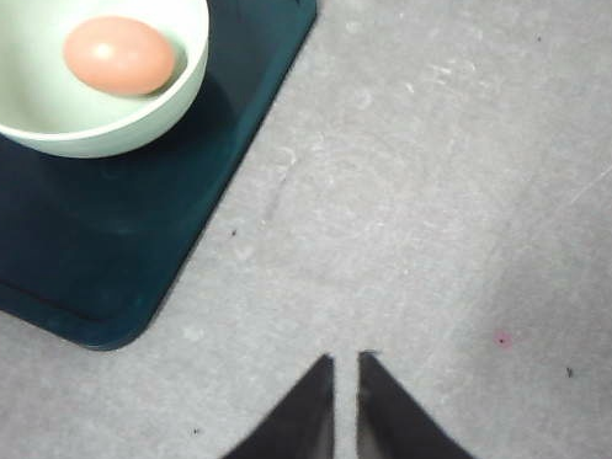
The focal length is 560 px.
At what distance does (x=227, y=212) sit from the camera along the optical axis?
32.5 cm

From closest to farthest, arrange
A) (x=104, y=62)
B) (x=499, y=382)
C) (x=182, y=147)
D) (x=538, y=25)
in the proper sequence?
(x=499, y=382) < (x=104, y=62) < (x=182, y=147) < (x=538, y=25)

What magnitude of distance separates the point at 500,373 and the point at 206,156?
0.675ft

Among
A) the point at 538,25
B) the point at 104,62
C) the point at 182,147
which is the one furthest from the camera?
the point at 538,25

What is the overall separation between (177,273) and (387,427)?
238 millimetres

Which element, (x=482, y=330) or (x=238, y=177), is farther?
(x=238, y=177)

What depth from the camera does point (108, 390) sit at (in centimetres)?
28.9

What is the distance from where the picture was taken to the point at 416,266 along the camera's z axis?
0.308 m

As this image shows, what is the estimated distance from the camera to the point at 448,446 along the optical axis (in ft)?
0.271

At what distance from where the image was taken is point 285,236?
318 millimetres

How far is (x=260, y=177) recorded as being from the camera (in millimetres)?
333

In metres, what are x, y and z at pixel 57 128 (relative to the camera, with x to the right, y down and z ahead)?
(-0.142, -0.058, 0.333)

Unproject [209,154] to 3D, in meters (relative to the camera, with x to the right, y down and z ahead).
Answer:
(-0.057, -0.045, 0.336)

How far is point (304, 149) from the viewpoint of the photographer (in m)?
0.339

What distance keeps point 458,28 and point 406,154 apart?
104 millimetres

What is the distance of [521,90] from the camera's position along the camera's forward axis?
35.1 cm

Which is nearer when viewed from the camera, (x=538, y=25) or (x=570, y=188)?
(x=570, y=188)

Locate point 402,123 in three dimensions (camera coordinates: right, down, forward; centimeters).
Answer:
(6.0, -6.6, 34.4)

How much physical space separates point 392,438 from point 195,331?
0.227m

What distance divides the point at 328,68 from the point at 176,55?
9.3cm

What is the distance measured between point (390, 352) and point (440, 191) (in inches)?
3.96

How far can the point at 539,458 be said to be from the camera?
26.8cm

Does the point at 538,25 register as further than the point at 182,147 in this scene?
Yes
